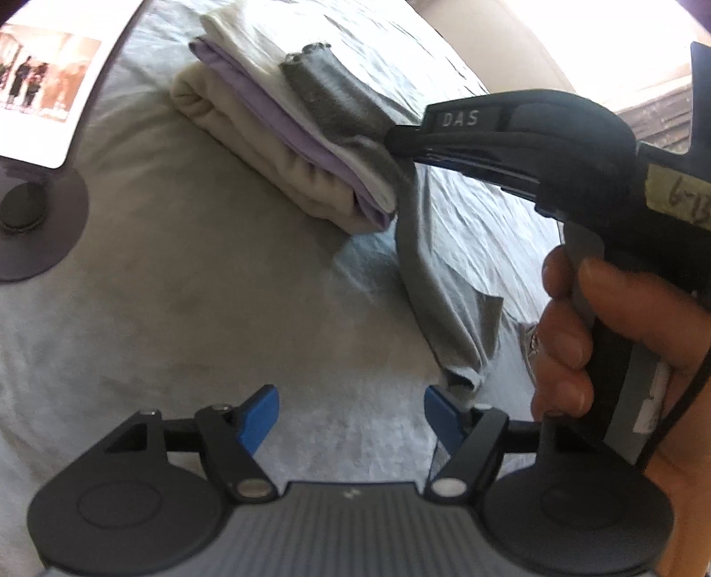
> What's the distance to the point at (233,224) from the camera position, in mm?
~195 mm.
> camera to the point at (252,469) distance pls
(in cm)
~7 cm.
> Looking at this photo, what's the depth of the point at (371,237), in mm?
~276 mm.
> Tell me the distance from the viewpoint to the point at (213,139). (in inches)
~8 in.
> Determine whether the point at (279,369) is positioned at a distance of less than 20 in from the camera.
Yep.
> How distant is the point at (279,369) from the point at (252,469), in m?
~0.12 m.
